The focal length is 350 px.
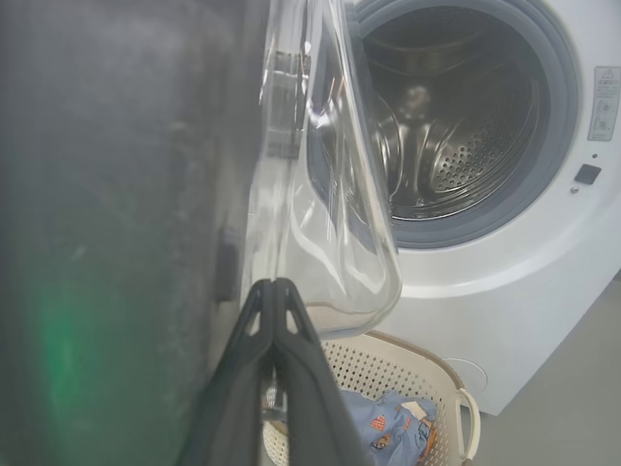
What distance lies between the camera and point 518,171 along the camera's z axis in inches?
16.94

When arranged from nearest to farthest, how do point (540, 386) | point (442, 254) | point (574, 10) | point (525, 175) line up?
point (574, 10), point (525, 175), point (442, 254), point (540, 386)

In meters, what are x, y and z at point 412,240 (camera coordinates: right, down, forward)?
(0.144, 0.012, 0.508)

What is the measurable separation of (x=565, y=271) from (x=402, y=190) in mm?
224

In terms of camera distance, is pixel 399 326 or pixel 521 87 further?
pixel 399 326

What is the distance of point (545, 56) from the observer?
37.1cm

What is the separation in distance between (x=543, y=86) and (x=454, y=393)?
411 millimetres

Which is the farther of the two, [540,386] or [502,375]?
[540,386]

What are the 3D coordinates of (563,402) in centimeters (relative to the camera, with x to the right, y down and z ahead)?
(47.4, 31.8, 68.1)

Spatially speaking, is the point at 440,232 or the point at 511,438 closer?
the point at 440,232

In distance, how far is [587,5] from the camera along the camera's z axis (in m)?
0.342

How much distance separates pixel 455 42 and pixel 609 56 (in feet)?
0.485

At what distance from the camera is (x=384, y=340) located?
0.568 metres

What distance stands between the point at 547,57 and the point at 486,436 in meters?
0.561

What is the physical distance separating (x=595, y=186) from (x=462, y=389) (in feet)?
1.011

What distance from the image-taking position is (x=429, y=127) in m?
0.464

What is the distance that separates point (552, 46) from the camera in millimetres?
366

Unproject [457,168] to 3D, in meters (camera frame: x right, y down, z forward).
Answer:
(0.192, -0.085, 0.473)

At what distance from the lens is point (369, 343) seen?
57.5 centimetres

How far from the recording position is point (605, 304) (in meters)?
1.005

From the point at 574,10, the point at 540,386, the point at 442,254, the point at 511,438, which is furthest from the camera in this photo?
the point at 540,386

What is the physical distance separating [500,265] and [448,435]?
24.2 cm

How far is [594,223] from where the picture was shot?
1.410 feet
